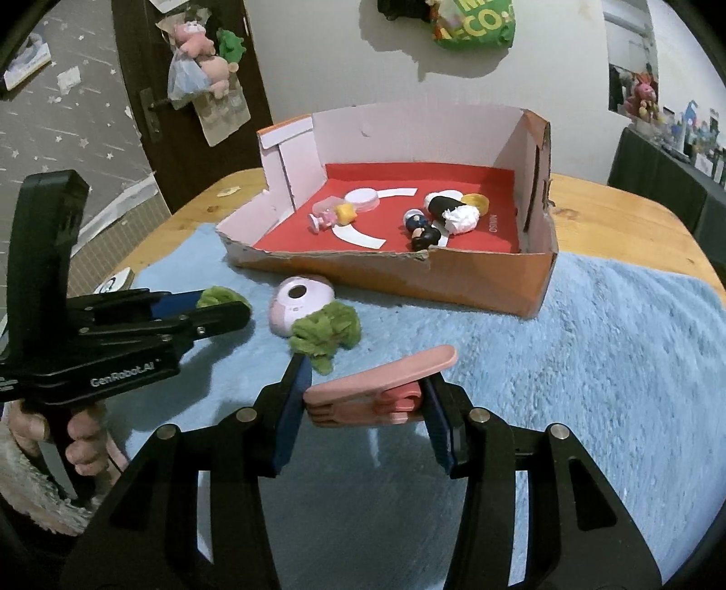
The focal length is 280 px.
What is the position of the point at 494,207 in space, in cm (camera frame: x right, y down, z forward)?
(14.5, -8.9, 26.9)

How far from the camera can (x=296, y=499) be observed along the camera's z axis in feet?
0.365

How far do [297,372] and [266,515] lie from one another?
0.297 feet

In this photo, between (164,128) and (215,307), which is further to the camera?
(164,128)

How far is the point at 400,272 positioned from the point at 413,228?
0.284 feet

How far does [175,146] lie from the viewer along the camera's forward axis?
899 mm

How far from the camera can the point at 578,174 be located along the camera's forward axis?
93.1cm

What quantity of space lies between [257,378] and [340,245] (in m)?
0.141

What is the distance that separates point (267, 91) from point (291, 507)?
178.6cm

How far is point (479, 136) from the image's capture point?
0.269 m

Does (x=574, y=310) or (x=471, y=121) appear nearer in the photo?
(x=574, y=310)

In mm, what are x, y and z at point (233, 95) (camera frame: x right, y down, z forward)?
(-642, -979, 1054)

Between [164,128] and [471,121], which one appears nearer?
[471,121]

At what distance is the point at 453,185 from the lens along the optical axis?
1.040ft

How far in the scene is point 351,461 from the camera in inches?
4.89

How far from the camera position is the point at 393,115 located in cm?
29.7

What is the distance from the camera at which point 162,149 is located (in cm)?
84.1
